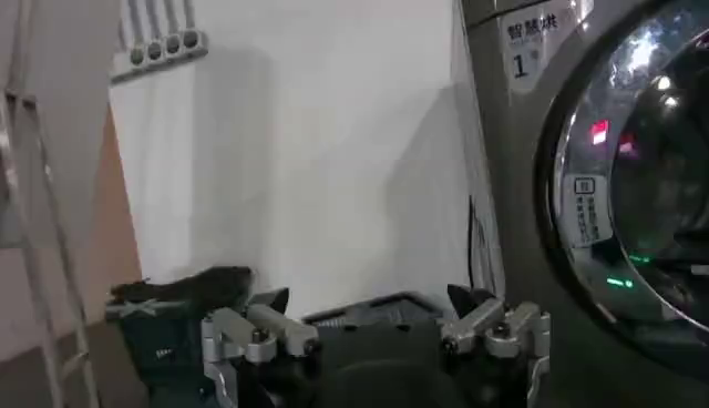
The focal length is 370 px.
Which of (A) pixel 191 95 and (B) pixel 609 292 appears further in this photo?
(A) pixel 191 95

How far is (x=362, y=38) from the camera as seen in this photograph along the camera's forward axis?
1421 mm

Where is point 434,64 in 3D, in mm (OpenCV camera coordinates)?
(298, -541, 1373)

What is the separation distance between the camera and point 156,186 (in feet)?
5.453

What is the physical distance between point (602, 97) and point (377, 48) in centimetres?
104.7

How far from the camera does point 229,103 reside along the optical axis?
155.7cm

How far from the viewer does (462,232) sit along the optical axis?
1.396m

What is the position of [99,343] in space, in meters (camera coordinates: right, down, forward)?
(-1.220, 0.639, 1.725)

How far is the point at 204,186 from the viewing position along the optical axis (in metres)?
1.610

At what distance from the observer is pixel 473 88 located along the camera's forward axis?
62.0cm

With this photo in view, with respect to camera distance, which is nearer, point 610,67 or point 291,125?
point 610,67

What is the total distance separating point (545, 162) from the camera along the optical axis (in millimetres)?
549

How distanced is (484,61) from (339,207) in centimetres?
96.5

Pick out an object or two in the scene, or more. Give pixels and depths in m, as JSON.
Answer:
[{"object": "dryer", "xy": [499, 166], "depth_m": 0.605}]

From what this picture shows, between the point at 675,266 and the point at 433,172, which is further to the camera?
the point at 433,172

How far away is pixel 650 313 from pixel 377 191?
40.73 inches

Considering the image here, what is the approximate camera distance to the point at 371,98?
1.430m

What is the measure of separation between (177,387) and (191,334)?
269 millimetres
